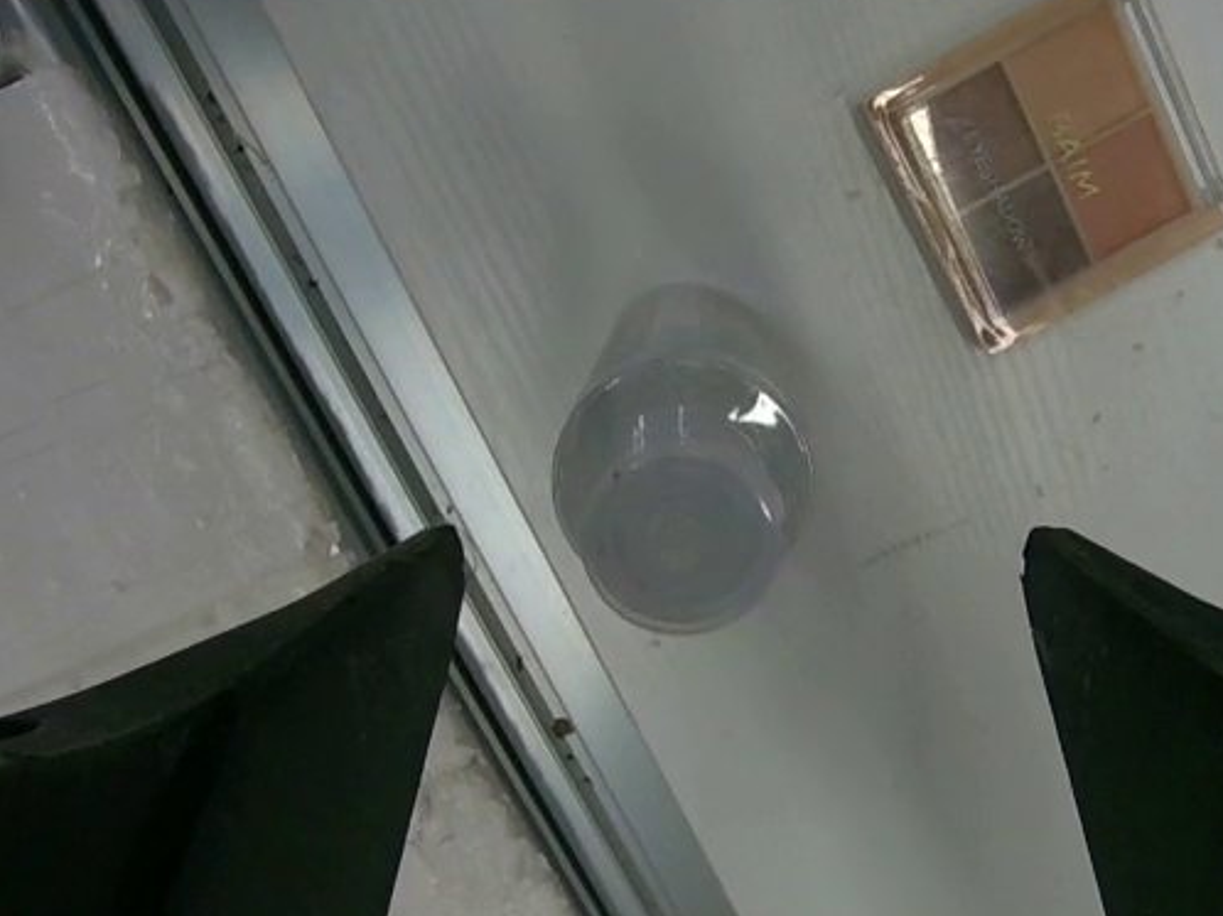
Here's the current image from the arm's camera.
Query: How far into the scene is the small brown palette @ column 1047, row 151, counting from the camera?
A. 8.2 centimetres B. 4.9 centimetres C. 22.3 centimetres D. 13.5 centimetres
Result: C
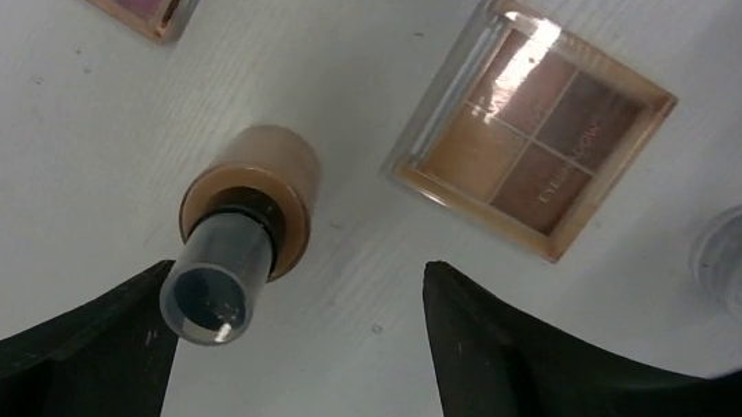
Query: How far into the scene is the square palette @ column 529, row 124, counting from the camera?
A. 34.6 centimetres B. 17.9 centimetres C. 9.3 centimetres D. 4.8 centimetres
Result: B
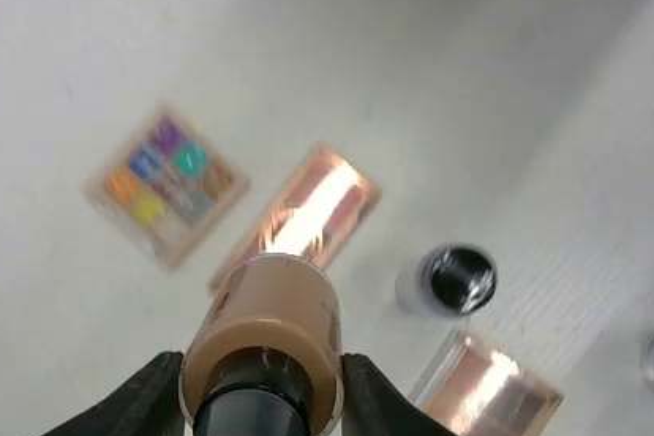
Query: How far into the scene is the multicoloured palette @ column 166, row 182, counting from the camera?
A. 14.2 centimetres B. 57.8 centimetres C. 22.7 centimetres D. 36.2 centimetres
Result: D
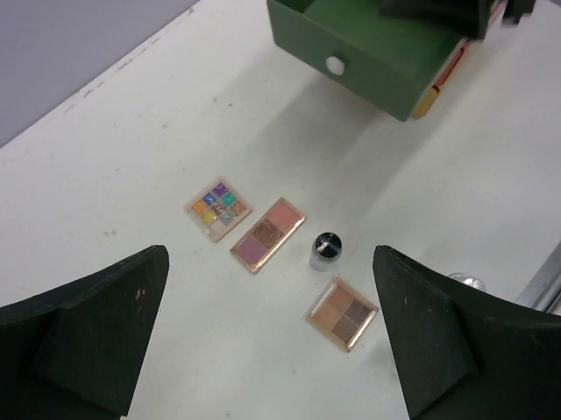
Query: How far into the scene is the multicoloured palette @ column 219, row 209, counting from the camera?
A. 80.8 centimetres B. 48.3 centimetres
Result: B
